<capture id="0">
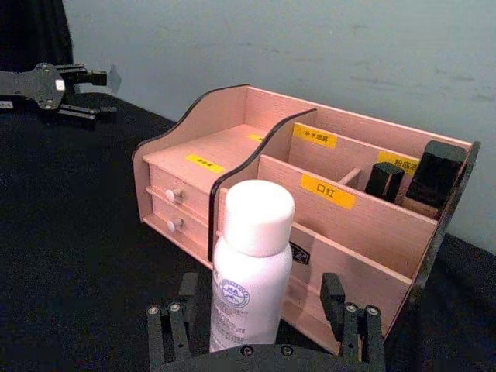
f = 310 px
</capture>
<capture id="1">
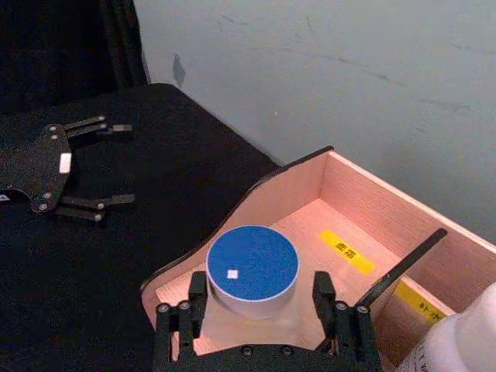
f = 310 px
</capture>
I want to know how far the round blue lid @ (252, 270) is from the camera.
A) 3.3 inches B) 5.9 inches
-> B) 5.9 inches
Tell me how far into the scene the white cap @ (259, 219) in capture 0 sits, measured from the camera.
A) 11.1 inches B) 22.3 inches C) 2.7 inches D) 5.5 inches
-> D) 5.5 inches
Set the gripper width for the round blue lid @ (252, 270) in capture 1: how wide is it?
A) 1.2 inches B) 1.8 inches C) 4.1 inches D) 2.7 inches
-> B) 1.8 inches
